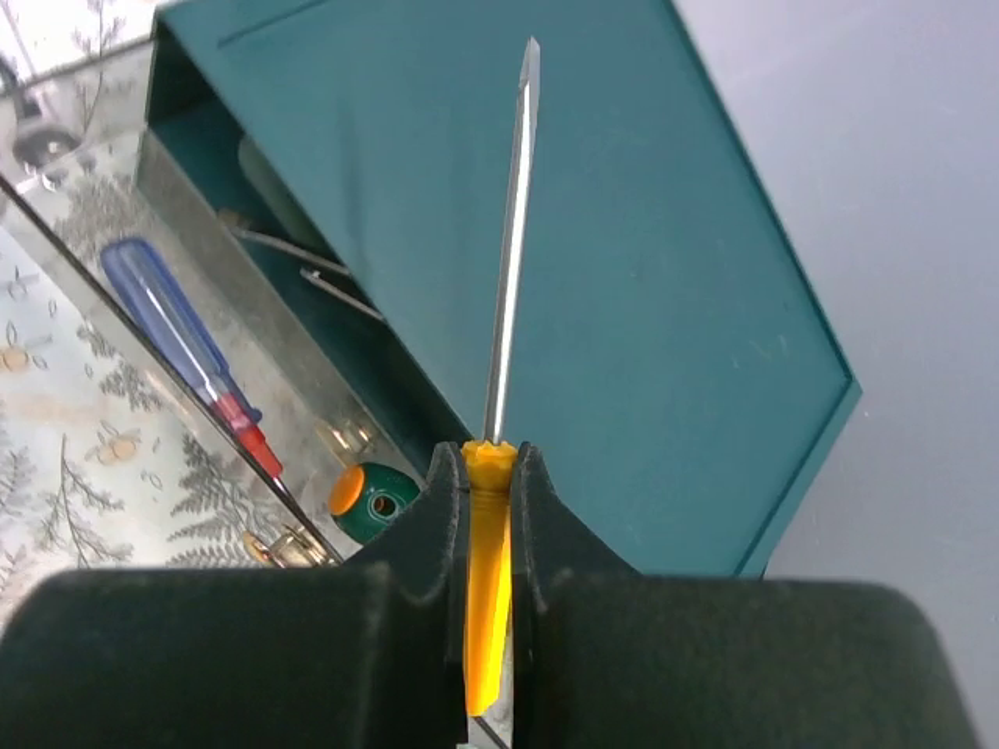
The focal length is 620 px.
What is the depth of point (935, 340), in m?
0.408
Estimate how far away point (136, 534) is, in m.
0.300
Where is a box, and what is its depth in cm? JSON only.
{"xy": [654, 297], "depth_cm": 28.4}
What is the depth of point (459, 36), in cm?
23.4
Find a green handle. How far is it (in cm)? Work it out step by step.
Pixel: (372, 490)
Opposite edges: (338, 527), (396, 470)
Size in pixels = √((396 − 338)² + (527 − 470)²) = 81 px
True size ≈ 3.2 cm
Depth = focal length × true size ÷ size in pixels = 620 × 3.2 ÷ 81 = 24.5 cm
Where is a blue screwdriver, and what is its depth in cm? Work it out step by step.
Pixel: (164, 312)
Opposite edges: (178, 372), (217, 346)
Size in pixels = √((217 − 178)² + (372 − 346)²) = 47 px
True size ≈ 1.7 cm
Depth = focal length × true size ÷ size in pixels = 620 × 1.7 ÷ 47 = 22.4 cm
